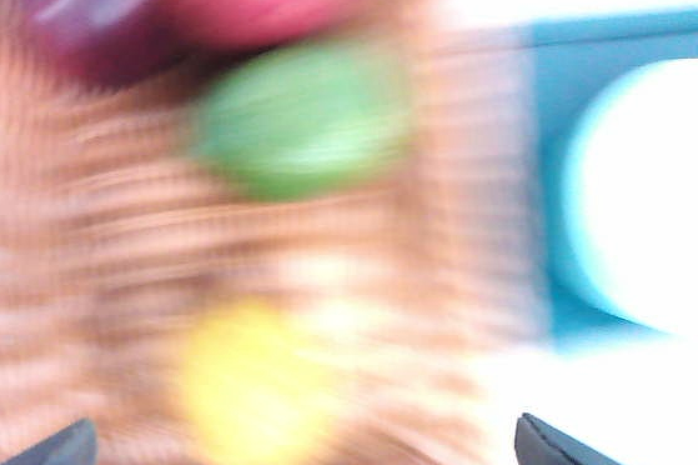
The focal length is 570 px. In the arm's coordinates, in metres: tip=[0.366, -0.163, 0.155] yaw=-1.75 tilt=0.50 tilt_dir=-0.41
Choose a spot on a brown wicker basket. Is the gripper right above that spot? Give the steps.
Brown wicker basket: pixel (78, 238)
Where the gripper would land: (284, 408)
Error right in the picture ≈ -0.083 m
Error up in the picture ≈ 0.069 m
Picture right, in the arm's axes = (cos(yaw), sin(yaw)) = (cos(-1.75), sin(-1.75)) = (-0.178, -0.984)
Picture up, in the arm's axes = (-sin(yaw), cos(yaw)) = (0.984, -0.178)
Move = error right × picture right + error up × picture up = -0.083 × (-0.178, -0.984) + 0.069 × (0.984, -0.178) = (0.083, 0.069) m
Goal = tip + move = (0.366, -0.163) + (0.083, 0.069) = (0.449, -0.094) m
Length of the move = √(0.083² + 0.069²) = 0.108 m
Lined up (within 0.02 m)? 0.108 ≥ 0.02, so no
